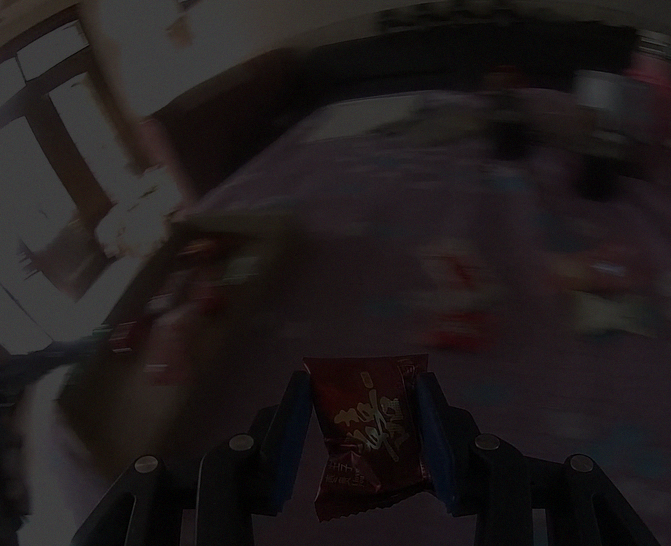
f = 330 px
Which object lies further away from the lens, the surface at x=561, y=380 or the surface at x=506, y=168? surface at x=506, y=168
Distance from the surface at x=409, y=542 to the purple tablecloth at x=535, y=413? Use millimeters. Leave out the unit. 105
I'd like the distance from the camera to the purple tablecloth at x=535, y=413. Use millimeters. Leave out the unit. 156
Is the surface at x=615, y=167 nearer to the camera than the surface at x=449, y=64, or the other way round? surface at x=615, y=167
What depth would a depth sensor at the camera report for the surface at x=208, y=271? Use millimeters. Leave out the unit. 366
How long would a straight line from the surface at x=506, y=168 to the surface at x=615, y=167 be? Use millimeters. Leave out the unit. 134
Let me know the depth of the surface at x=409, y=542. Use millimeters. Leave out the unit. 129
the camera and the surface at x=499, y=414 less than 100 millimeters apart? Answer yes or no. no
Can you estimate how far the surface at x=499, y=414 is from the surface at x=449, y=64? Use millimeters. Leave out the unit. 1438
